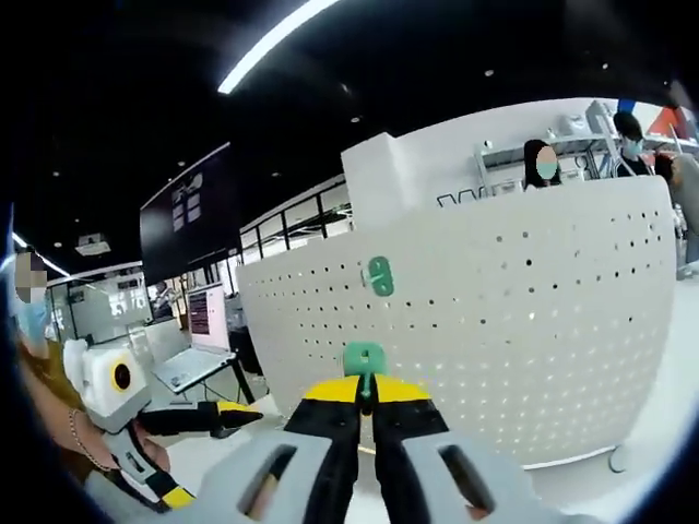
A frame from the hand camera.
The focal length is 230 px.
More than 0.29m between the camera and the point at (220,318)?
Yes.
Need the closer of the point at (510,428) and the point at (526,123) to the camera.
The point at (510,428).
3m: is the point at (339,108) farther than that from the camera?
No.
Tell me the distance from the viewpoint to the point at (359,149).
2.78m.
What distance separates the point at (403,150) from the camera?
2.69m.
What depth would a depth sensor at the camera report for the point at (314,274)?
0.31m.
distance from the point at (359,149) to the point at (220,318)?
2.78m.
